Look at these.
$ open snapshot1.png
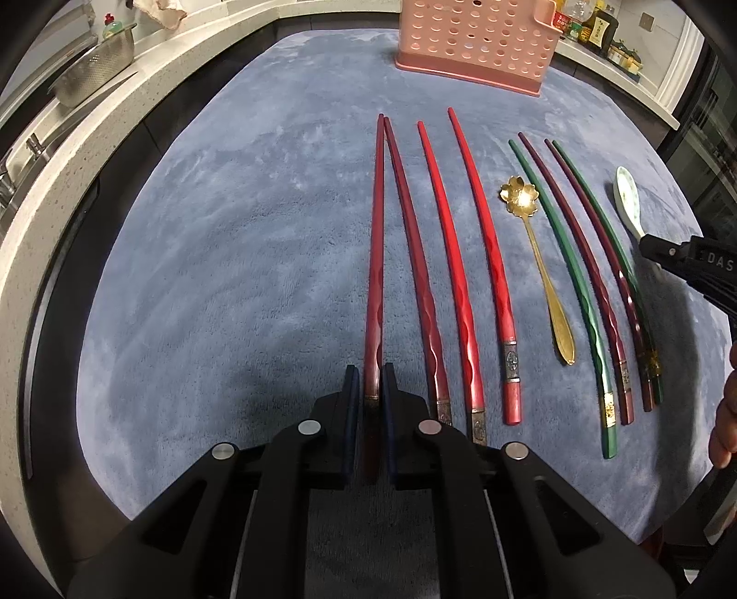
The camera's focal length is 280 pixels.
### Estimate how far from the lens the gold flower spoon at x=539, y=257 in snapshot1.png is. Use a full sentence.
The gold flower spoon at x=539, y=257 in snapshot1.png appears at a camera distance of 147 millimetres.

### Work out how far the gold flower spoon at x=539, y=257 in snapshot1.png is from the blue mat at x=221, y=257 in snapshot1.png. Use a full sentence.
The distance separating the gold flower spoon at x=539, y=257 in snapshot1.png and the blue mat at x=221, y=257 in snapshot1.png is roughly 186 millimetres.

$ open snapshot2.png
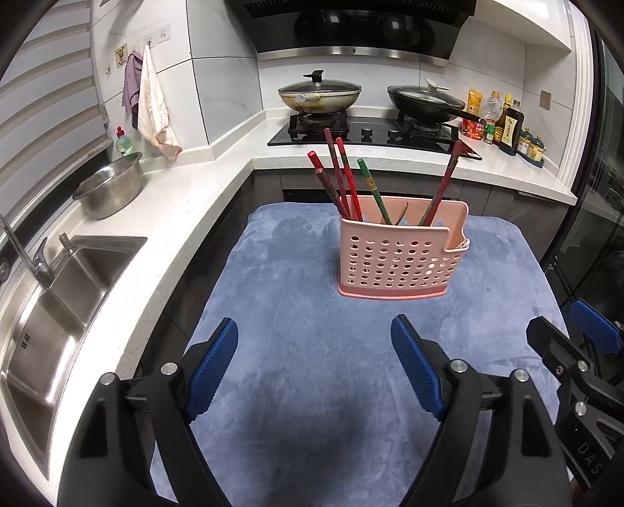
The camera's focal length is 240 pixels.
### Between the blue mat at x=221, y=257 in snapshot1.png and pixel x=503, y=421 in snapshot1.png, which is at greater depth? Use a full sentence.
Comparing the blue mat at x=221, y=257 in snapshot1.png with pixel x=503, y=421 in snapshot1.png, the object at greater depth is the blue mat at x=221, y=257 in snapshot1.png.

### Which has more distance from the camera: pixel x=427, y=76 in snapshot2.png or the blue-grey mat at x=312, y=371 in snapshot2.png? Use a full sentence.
Between the blue-grey mat at x=312, y=371 in snapshot2.png and pixel x=427, y=76 in snapshot2.png, the one lying at greater depth is pixel x=427, y=76 in snapshot2.png.

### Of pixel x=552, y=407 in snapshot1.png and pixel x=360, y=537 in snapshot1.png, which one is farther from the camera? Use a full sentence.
Out of pixel x=360, y=537 in snapshot1.png and pixel x=552, y=407 in snapshot1.png, the one further from the camera is pixel x=552, y=407 in snapshot1.png.

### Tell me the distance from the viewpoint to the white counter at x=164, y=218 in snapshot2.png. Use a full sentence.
The white counter at x=164, y=218 in snapshot2.png appears at a camera distance of 470 millimetres.

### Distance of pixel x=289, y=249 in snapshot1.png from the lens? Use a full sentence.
The photo places pixel x=289, y=249 in snapshot1.png at a depth of 147 millimetres.

